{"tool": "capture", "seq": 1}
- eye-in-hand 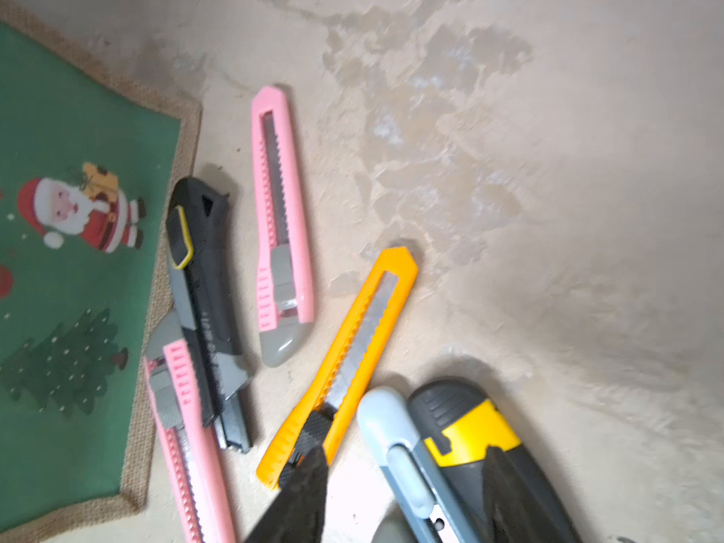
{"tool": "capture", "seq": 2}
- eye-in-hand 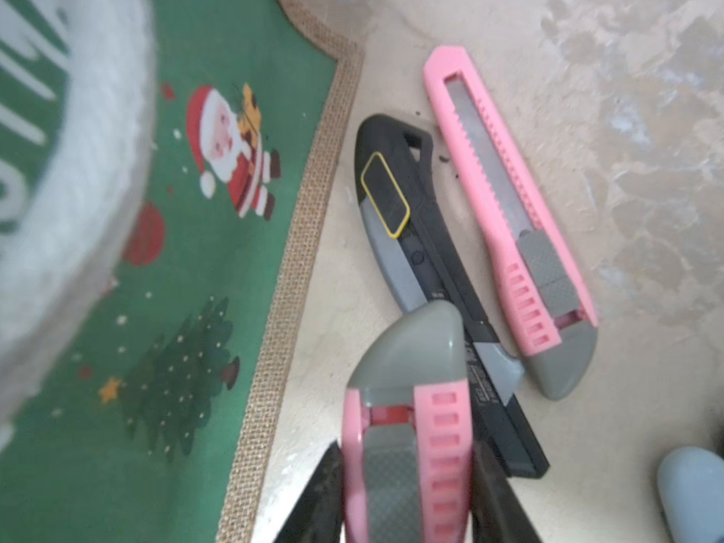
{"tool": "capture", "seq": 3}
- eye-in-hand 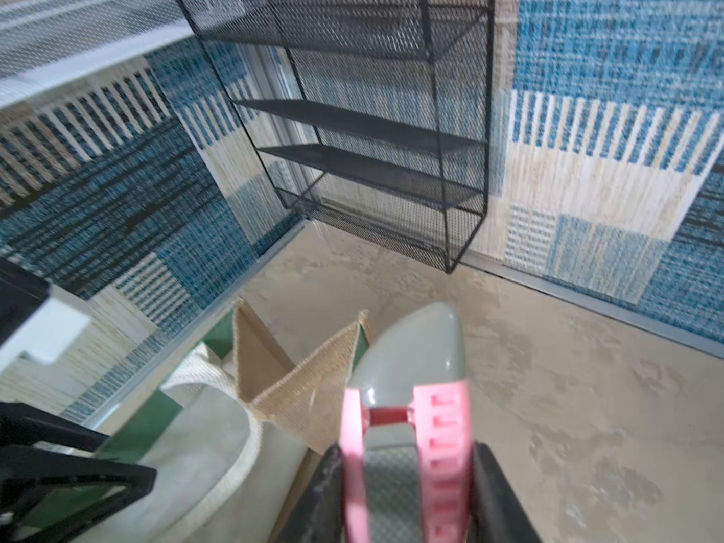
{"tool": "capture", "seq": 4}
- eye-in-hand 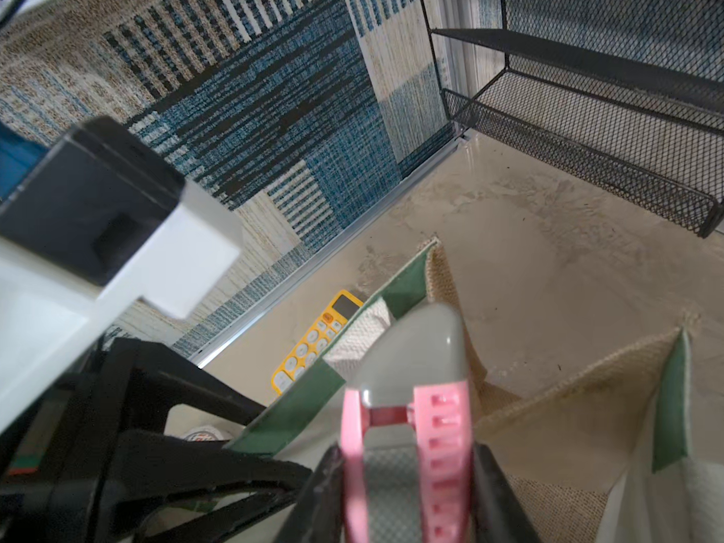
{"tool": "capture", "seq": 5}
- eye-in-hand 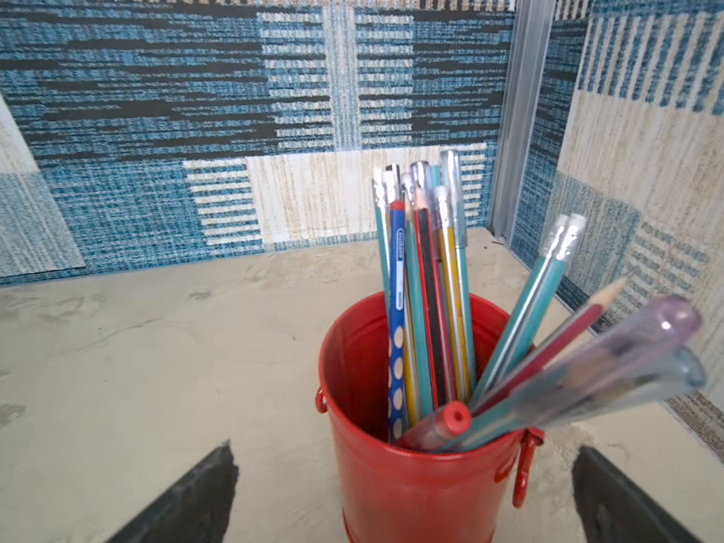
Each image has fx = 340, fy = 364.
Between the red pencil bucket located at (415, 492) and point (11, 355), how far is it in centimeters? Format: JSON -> {"answer_cm": 38.8}
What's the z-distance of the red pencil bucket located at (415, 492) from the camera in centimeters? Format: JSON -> {"answer_cm": 12.8}
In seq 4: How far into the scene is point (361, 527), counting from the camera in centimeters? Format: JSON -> {"answer_cm": 8.5}
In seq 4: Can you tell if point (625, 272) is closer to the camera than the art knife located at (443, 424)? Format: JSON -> {"answer": false}
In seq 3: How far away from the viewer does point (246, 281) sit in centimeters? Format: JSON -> {"answer_cm": 66.2}
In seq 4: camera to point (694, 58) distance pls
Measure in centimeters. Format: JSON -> {"answer_cm": 30.3}
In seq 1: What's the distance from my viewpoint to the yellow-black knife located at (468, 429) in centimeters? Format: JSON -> {"answer_cm": 15.7}
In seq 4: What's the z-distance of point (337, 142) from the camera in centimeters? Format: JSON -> {"answer_cm": 53.2}
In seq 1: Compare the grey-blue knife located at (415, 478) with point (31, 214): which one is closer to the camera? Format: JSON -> {"answer": "grey-blue knife located at (415, 478)"}
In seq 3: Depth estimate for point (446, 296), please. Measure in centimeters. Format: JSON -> {"answer_cm": 53.4}
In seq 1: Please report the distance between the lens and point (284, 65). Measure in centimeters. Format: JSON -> {"answer_cm": 23.9}
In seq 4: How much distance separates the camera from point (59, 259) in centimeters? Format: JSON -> {"answer_cm": 9.4}
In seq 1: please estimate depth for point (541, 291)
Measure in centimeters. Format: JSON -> {"answer_cm": 16.7}
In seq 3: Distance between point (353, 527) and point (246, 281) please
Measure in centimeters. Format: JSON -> {"answer_cm": 61.3}
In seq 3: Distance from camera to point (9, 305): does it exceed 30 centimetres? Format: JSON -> {"answer": false}
